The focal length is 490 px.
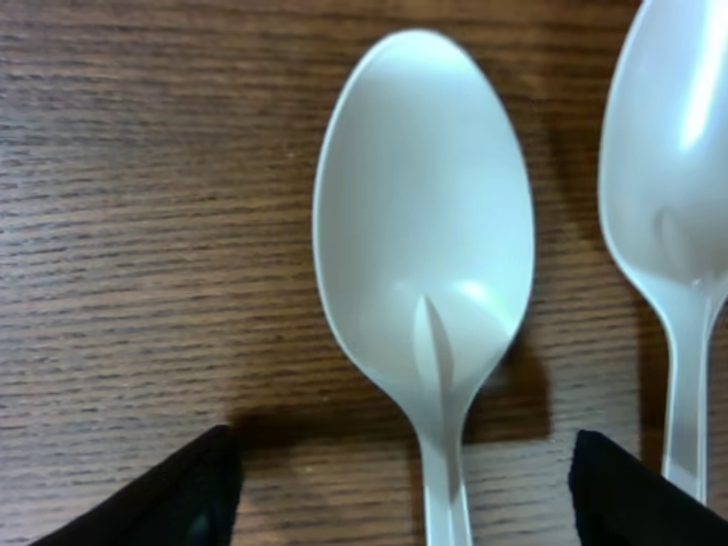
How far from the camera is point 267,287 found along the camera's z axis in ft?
0.31

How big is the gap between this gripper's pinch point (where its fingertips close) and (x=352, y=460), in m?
0.01

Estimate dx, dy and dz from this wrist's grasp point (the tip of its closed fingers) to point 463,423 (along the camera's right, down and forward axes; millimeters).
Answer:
(13, -3, 6)

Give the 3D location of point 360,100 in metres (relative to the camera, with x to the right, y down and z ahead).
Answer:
(0.000, -0.030, 0.085)

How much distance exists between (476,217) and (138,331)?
0.217 feet

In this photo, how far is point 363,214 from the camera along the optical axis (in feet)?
0.29

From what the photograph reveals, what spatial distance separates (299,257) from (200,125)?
0.03 m

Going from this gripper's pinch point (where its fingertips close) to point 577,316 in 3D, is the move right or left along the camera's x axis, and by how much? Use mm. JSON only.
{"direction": "right", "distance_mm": 36}

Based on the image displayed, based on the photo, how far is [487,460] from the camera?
103mm

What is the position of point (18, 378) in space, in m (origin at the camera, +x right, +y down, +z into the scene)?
(-0.064, 0.020, 0.096)

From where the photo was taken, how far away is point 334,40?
3.43 inches

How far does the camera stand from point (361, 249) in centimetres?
9.0

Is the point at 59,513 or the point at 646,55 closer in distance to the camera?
the point at 646,55

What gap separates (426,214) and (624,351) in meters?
0.05

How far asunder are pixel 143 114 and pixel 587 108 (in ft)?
0.27

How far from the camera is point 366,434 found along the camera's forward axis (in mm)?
101

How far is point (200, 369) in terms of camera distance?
97mm

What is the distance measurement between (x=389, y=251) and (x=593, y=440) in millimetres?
49

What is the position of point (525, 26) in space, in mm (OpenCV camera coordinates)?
(30, -45, 87)

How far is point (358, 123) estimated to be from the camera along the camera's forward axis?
86 mm

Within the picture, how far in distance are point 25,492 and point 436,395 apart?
3.22 inches

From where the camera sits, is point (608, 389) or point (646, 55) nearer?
point (646, 55)

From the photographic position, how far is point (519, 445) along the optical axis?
0.10 metres
